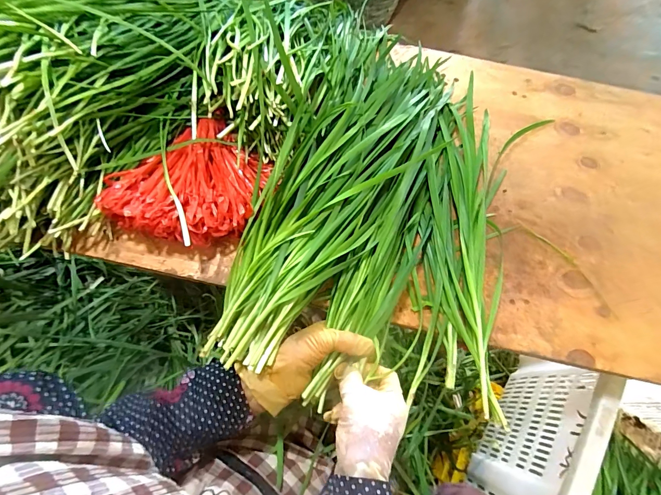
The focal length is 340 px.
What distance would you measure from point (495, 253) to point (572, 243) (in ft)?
0.364

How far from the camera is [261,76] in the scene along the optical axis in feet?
1.377

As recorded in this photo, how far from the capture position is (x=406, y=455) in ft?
1.960

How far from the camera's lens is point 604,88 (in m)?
0.565

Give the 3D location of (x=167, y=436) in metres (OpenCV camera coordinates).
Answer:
(-0.158, 0.183, 0.331)

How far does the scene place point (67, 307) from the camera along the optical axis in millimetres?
667

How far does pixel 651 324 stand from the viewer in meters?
0.420

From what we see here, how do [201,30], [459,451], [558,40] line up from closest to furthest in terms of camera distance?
[201,30]
[459,451]
[558,40]

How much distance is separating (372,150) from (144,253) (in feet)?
1.018

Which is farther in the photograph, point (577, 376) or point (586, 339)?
point (577, 376)

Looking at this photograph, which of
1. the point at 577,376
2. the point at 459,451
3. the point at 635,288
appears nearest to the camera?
the point at 635,288

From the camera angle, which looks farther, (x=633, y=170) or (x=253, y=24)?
(x=633, y=170)

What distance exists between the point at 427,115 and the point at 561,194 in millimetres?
219

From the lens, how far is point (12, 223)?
1.231ft

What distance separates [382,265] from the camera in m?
0.399

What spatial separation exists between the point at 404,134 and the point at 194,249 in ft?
1.016

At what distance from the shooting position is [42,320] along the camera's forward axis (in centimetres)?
62.6

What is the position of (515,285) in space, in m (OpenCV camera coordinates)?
(0.232, 0.048, 0.430)

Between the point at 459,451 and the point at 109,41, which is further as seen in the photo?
the point at 459,451

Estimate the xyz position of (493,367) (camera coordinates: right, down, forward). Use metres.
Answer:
(0.457, 0.337, 0.963)

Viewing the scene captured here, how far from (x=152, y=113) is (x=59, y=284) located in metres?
0.502

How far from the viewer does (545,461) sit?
520 millimetres

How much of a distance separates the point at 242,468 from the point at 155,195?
12.94 inches
